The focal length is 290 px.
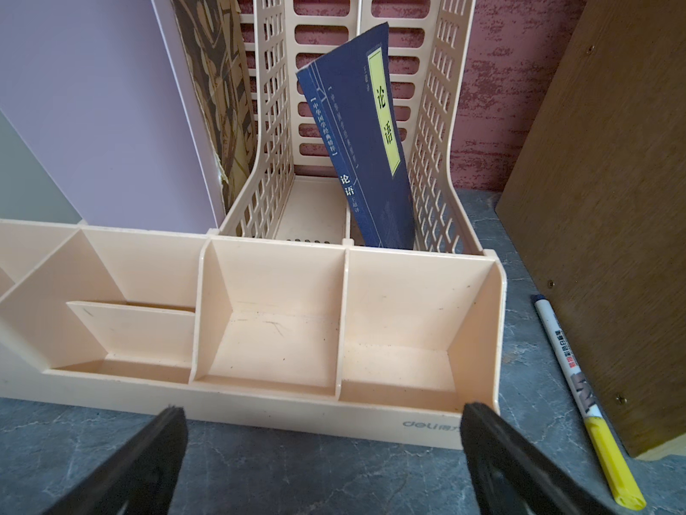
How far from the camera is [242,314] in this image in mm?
198

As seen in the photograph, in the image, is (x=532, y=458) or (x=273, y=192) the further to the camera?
(x=273, y=192)

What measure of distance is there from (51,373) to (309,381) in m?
0.14

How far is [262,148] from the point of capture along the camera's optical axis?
25.4 centimetres

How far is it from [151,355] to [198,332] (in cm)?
6.4

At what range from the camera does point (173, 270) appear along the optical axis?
179 mm

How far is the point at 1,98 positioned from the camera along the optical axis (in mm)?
124

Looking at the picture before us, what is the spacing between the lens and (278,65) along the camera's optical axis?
0.29 metres

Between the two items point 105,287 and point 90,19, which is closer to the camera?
point 90,19

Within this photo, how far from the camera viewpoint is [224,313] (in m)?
0.19

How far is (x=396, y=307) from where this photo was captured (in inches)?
7.55

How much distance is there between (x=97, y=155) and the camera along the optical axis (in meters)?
0.15

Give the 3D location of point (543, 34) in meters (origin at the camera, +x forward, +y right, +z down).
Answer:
(0.340, 0.224, -0.236)

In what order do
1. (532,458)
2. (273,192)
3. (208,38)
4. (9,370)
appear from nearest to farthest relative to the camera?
1. (532,458)
2. (9,370)
3. (208,38)
4. (273,192)

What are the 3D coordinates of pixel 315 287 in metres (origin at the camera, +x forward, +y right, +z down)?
(0.181, -0.018, 0.018)

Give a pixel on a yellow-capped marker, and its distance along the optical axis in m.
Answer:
(583,402), 0.201 m

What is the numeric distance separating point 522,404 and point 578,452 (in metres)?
0.03

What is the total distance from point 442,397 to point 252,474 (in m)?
0.13

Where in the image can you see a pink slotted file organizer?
(317, 206)
